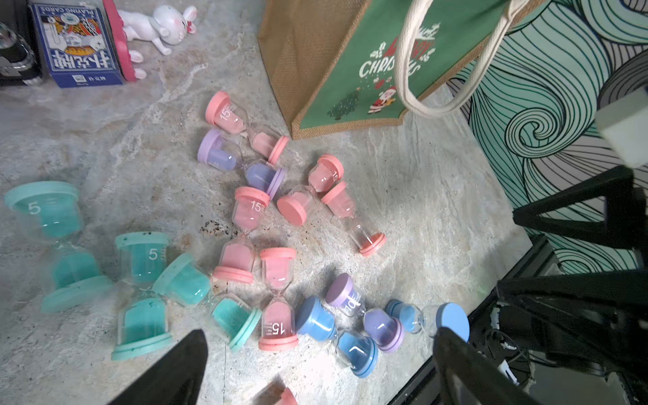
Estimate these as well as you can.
- how far the teal hourglass @ (144, 260) from gripper fingers
- 198 millimetres
- Find the gripper displacement, left-right and up-down in the camera view, that aligns it with the blue card box @ (75, 45).
- 271 millimetres to the left, then 125 millimetres up
- How much approach distance remains between the fingertips and the pink hourglass @ (247, 213)?
- 167 millimetres
- Along the approach axis, how far is the blue card box @ (75, 45) ahead of the jaws?
- 239 millimetres
